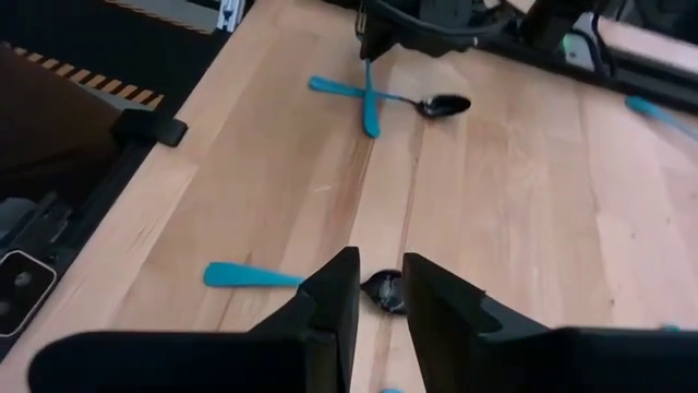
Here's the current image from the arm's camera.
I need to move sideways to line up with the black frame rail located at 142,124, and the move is 194mm left.
